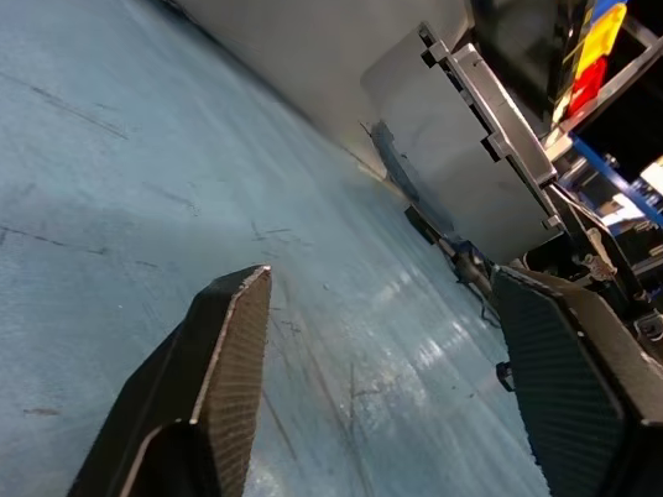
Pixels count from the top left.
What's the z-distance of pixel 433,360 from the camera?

16 in

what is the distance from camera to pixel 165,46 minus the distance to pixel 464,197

12 in

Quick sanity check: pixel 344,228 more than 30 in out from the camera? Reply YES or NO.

NO

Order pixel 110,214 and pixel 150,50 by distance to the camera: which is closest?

pixel 110,214

